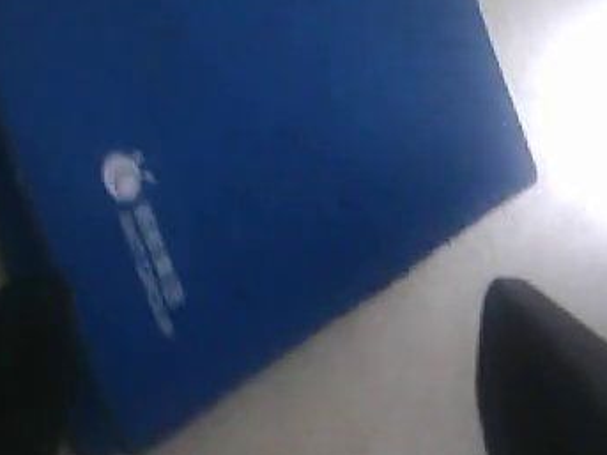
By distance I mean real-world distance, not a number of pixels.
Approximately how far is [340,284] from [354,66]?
5.9cm

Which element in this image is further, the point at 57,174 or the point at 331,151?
the point at 331,151

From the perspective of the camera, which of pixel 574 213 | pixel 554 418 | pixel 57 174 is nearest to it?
pixel 554 418

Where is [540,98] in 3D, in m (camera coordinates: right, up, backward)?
(0.093, 0.050, -0.338)

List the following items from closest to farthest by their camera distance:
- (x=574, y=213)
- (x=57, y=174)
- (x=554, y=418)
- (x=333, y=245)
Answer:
(x=554, y=418) < (x=57, y=174) < (x=333, y=245) < (x=574, y=213)

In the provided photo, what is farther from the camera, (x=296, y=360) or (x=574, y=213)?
(x=574, y=213)

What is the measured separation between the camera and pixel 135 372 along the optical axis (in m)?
0.17

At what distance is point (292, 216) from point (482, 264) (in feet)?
0.33

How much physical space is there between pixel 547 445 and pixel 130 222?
96 millimetres

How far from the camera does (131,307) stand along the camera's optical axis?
169 millimetres

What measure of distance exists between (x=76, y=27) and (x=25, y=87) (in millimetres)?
18

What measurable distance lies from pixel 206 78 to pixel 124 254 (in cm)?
4.6

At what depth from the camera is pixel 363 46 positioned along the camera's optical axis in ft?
0.77

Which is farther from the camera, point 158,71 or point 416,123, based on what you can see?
point 416,123

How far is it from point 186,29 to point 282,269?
58mm

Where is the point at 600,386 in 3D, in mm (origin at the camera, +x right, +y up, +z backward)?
(30, -16, -92)

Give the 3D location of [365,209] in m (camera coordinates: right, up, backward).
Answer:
(0.016, 0.005, -0.221)

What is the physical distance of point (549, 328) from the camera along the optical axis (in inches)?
4.16

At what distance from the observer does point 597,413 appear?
0.09 m

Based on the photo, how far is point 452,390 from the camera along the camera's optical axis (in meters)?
0.26

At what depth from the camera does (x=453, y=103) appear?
0.26m

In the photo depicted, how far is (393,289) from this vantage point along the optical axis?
25.0cm

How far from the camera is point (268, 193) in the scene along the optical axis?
0.20m
